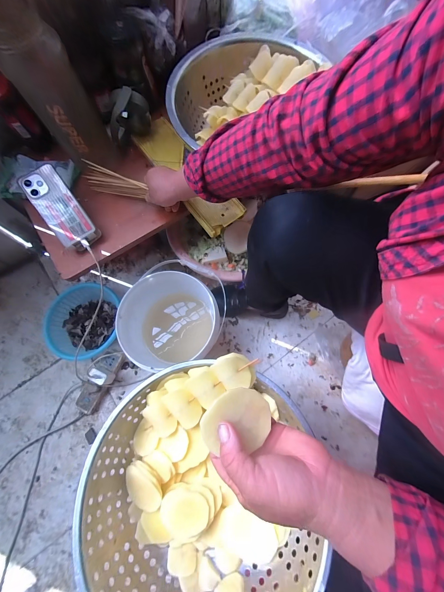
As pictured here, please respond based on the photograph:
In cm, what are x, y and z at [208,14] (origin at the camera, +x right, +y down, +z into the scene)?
(-3.6, -72.6, 58.0)

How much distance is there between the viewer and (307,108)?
0.212 m

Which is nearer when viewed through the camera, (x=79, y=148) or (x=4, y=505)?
(x=79, y=148)

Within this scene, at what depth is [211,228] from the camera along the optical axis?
19.37 inches

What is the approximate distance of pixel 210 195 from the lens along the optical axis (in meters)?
0.376

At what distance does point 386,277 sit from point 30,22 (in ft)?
1.954

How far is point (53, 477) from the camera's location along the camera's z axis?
583mm

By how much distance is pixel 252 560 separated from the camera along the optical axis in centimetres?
32.4

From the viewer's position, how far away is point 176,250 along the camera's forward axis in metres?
0.611

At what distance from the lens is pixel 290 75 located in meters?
0.476

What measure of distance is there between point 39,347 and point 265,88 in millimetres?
909

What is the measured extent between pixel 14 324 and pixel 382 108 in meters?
0.964

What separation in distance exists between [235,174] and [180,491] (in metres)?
0.482

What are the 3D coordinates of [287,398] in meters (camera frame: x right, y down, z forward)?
(0.105, 0.165, 0.361)

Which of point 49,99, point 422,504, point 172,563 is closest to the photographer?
point 422,504

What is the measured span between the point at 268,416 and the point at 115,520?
29.8 cm

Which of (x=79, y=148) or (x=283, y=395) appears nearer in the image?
(x=283, y=395)

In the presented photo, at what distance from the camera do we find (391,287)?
21.1 centimetres

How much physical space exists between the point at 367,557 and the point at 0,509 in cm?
83.1

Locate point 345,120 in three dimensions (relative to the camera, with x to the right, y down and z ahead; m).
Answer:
(0.106, -0.151, 0.193)

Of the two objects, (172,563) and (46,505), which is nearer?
(172,563)

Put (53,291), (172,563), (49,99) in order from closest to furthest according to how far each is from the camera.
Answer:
(172,563) → (49,99) → (53,291)

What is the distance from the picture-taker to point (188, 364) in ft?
1.266
